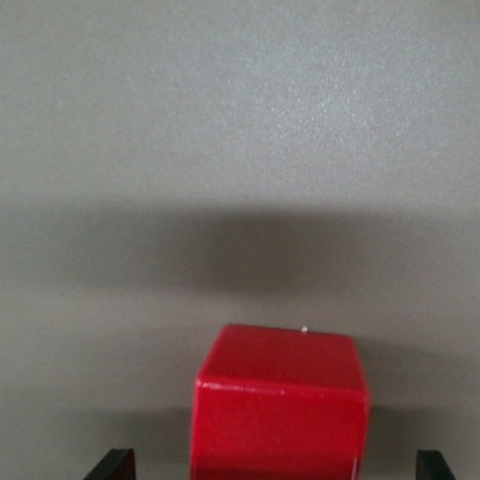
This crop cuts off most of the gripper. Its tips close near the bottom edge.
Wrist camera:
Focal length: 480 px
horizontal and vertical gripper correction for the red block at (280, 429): right by 0.3 cm and up by 2.3 cm
